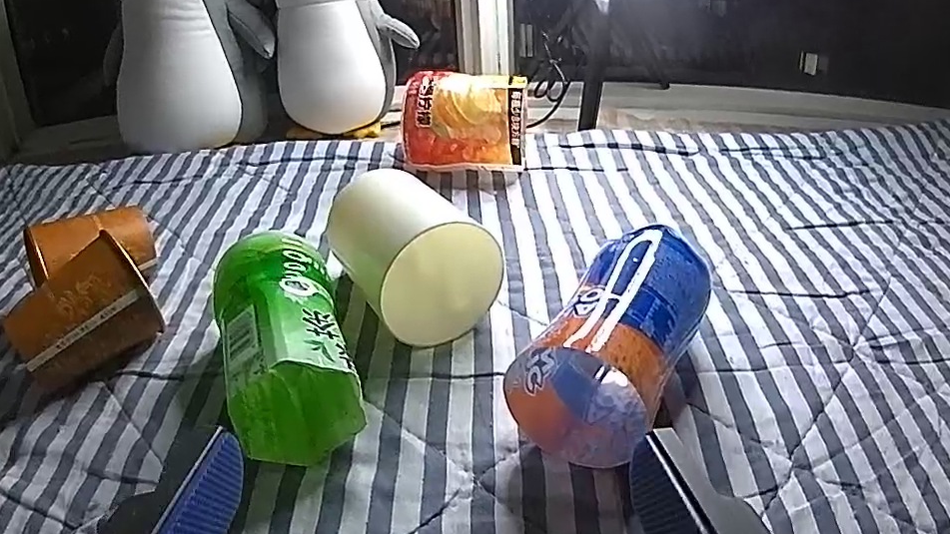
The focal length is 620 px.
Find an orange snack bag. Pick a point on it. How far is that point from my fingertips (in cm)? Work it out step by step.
Where the fingertips would meet: pixel (438, 440), depth: about 12.9 cm
Orange snack bag: pixel (467, 124), depth: about 48.2 cm
Ahead = object depth - fingertip depth = 48.2 - 12.9 = 35.3 cm
Right of the fingertips: about 2.5 cm
Down from the fingertips: about -15.3 cm
Distance = sqrt(ahead^2 + right^2 + down^2) = sqrt(35.3^2 + 2.5^2 + (-15.3)^2) = 38.6 cm
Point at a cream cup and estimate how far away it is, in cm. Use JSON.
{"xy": [417, 254], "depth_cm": 31.0}
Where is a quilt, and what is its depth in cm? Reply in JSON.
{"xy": [931, 378], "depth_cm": 27.1}
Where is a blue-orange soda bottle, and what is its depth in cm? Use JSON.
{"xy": [606, 348], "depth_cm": 23.8}
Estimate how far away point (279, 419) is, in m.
0.255
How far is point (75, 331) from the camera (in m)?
0.304
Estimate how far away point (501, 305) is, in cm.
36.9
